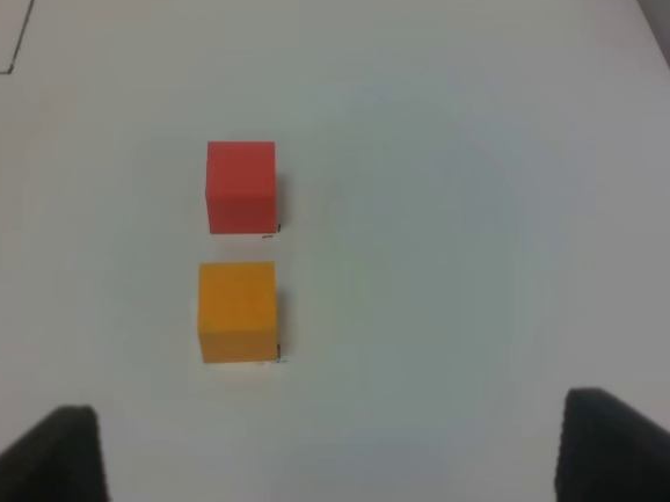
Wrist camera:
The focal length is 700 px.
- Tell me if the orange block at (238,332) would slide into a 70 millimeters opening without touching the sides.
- yes
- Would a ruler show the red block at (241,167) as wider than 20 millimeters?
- yes
